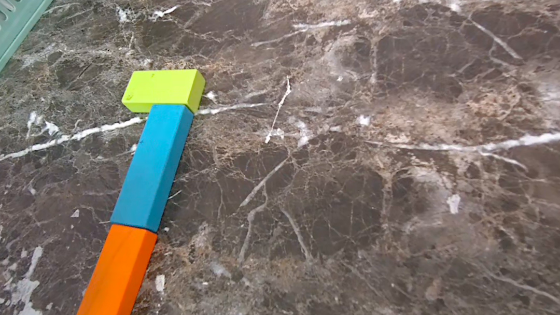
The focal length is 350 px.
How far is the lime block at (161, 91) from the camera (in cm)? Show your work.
Actual span ≈ 6.6 cm
Edge pixels: (125, 91), (203, 91)
Apparent span = 203 - 125 = 78 px
Distance from the camera = focal length × actual span / apparent span = 350 × 6.6 / 78 = 29.6 cm
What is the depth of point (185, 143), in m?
0.27
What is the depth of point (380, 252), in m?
0.20
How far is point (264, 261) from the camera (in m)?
0.22
